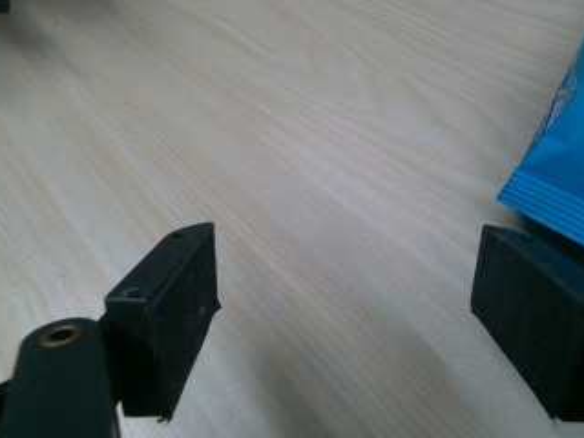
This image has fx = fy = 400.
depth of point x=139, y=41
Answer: Around 221 mm.
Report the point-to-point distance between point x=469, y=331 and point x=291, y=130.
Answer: I get 106 mm.
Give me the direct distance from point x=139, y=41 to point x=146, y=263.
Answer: ~188 mm
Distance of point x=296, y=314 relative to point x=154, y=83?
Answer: Straight line: 141 mm.
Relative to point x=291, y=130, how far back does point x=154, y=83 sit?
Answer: 27 mm behind.
